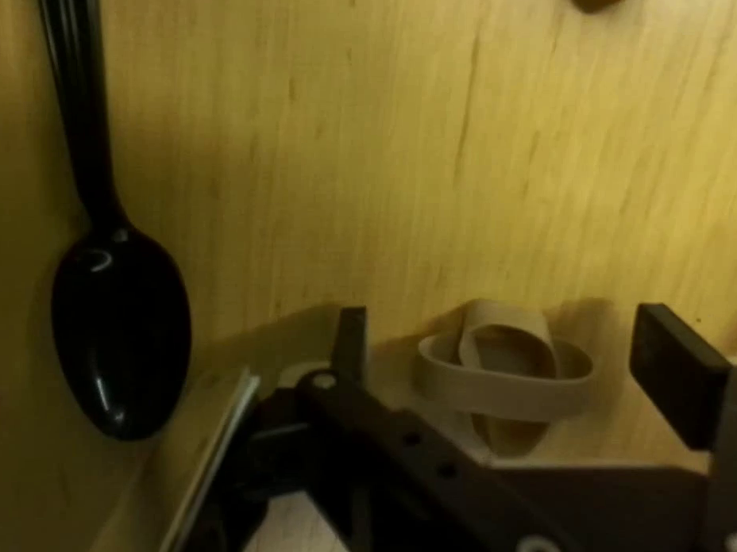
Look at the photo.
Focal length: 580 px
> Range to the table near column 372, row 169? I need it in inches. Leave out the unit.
6.1
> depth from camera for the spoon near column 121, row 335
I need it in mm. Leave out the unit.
155
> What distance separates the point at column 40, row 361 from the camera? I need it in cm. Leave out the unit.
17.3
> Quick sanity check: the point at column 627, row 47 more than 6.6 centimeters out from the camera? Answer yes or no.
Yes.
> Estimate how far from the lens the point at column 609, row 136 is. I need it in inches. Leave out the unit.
6.1
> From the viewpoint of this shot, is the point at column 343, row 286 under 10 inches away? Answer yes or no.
Yes.
